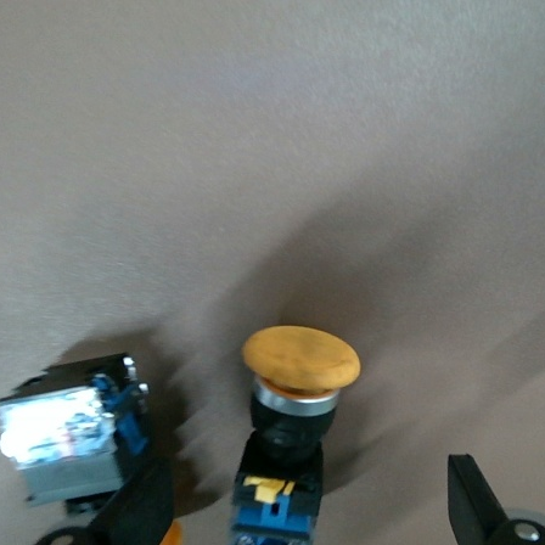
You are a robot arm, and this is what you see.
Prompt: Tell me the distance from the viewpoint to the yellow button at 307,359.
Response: 14.9 cm

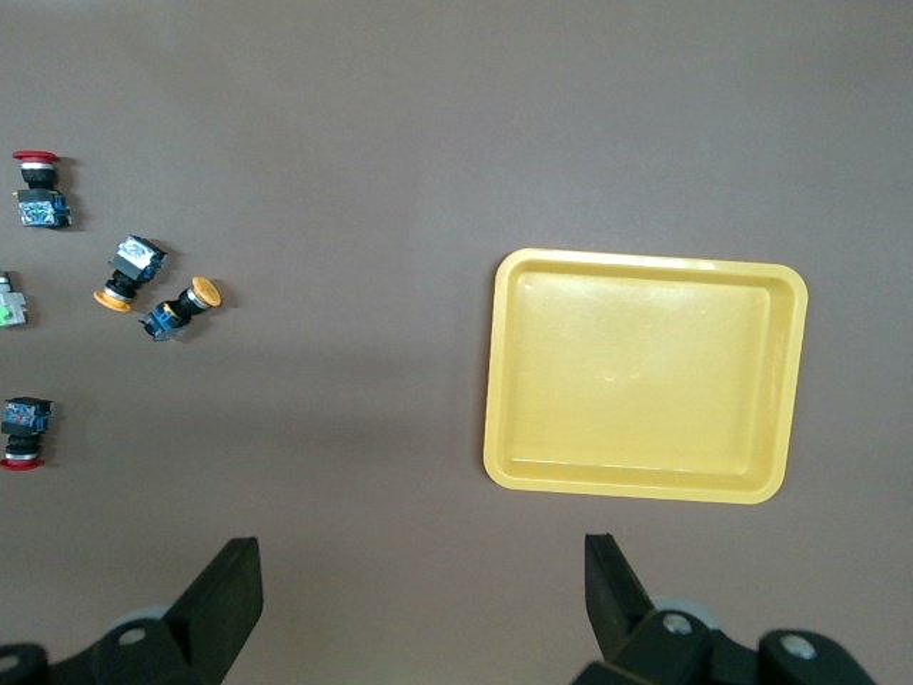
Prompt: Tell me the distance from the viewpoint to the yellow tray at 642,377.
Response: 62.3 cm

